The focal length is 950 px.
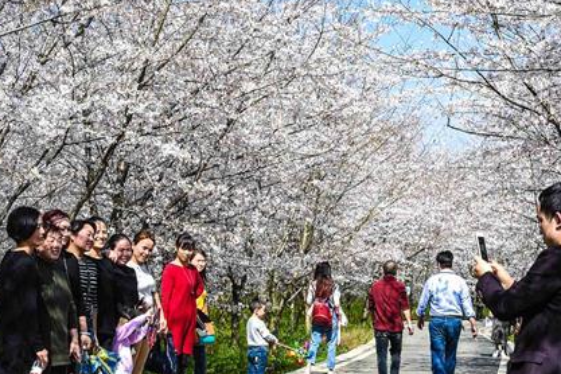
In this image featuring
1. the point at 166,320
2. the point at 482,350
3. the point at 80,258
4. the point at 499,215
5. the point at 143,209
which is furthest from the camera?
the point at 499,215

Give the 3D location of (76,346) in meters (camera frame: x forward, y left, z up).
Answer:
(7.64, 1.64, -1.28)

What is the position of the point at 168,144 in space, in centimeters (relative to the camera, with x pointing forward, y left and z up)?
(1237, 144, 54)

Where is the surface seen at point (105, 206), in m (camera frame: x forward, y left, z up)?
(16.15, 2.94, -0.34)

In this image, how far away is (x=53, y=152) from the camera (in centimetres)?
1230

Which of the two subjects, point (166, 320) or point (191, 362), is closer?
point (166, 320)

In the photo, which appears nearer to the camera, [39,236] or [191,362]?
[39,236]

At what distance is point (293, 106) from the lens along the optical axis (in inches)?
709

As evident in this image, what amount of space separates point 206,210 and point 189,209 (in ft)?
2.23

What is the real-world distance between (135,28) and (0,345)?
7.07m

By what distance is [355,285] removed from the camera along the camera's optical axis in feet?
140

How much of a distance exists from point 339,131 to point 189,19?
9.09 metres

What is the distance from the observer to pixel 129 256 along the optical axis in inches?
361

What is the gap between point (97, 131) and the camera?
12.0 meters

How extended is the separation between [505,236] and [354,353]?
1385 cm

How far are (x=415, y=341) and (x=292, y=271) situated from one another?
8.70 meters

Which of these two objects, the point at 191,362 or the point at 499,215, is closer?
the point at 191,362

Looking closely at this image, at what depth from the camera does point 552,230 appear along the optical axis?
433 cm

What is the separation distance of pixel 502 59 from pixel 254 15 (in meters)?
4.85

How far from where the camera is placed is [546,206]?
14.3 feet

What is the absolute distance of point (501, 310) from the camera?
14.0ft

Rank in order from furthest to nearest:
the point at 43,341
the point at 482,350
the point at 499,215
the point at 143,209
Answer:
the point at 499,215 > the point at 482,350 > the point at 143,209 > the point at 43,341

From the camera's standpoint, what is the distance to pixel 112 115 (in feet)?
39.5
